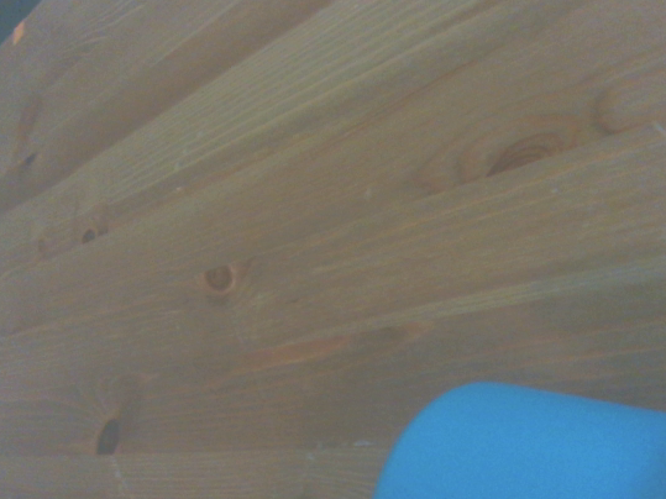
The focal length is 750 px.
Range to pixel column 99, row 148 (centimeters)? 50.2 cm.
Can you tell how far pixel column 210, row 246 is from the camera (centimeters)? 39.4 cm.
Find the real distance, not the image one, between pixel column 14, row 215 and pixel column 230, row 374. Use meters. 0.317 m.
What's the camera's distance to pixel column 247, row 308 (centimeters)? 36.3 cm.
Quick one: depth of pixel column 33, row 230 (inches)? 22.2 in.
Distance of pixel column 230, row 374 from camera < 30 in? Yes.
